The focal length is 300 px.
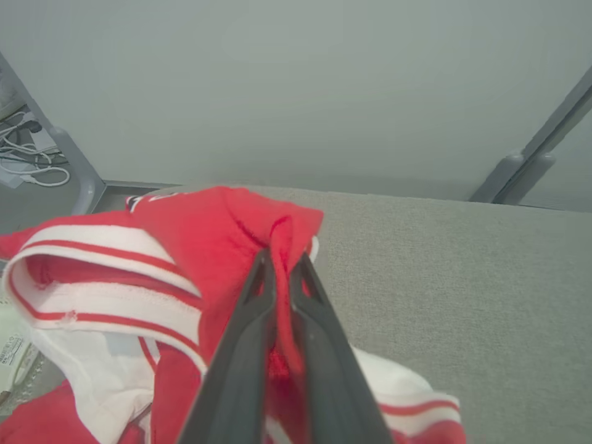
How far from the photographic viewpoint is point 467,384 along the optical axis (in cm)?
24.2

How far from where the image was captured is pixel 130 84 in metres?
0.53

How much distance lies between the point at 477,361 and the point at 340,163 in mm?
464

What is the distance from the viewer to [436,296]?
11.43 inches

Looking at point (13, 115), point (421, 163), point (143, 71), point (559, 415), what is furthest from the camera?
point (13, 115)

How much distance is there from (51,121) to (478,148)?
85.4cm

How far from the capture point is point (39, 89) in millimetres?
538

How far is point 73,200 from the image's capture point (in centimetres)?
78.8

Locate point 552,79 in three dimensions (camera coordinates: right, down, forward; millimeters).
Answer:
(405, -225, 479)

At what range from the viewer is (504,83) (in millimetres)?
488

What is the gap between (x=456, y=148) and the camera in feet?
1.95

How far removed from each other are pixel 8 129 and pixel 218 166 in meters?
0.83

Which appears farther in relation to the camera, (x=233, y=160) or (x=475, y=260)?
(x=233, y=160)

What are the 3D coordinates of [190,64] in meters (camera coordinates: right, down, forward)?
(-0.170, -0.255, 0.493)

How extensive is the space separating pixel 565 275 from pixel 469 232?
0.332 feet

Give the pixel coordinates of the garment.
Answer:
(183, 271)

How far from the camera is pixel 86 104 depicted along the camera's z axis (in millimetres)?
562

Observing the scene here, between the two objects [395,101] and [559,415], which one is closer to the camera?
[559,415]
